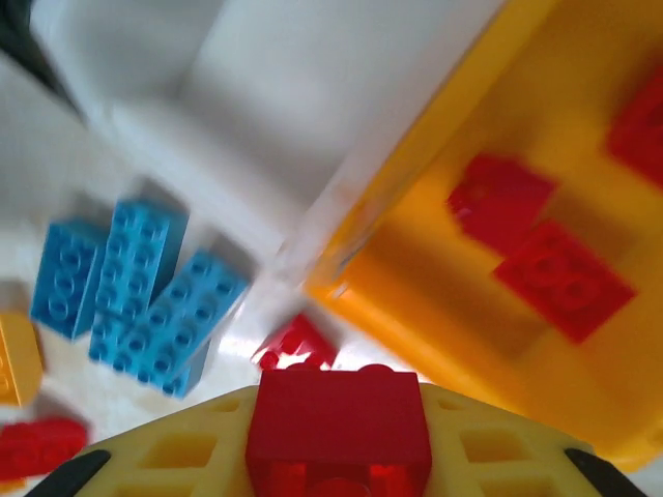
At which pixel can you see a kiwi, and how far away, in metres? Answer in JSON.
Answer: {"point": null, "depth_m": null}
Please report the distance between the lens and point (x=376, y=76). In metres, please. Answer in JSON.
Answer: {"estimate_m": 0.184}
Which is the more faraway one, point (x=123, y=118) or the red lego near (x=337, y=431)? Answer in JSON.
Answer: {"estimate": "point (x=123, y=118)"}
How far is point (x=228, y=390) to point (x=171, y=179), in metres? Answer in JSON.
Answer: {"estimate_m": 0.134}
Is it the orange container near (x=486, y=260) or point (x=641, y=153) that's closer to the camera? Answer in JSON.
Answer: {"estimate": "point (x=641, y=153)"}
